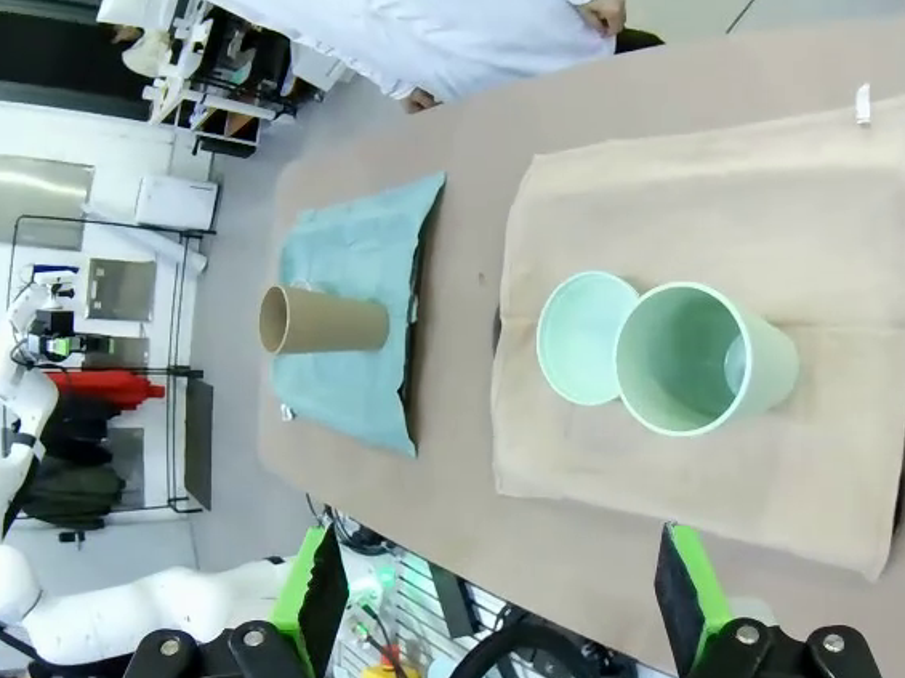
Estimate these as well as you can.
For a time-of-flight sensor at the lens, would the tall mint-green cup at column 700, row 363 or the tan cup at column 301, row 319 return its echo earlier? Select the tall mint-green cup at column 700, row 363 or the tan cup at column 301, row 319.
A: the tall mint-green cup
B: the tan cup

A: the tall mint-green cup

Which direction, left or right as seen in the image, should the tall mint-green cup at column 700, row 363 be nudged to get it closer to the tan cup at column 301, row 319?
A: left
B: right

A: left

Would sliding the tan cup at column 301, row 319 rightward in the image start closing the horizontal gap to the tall mint-green cup at column 700, row 363?
A: no
B: yes

B: yes

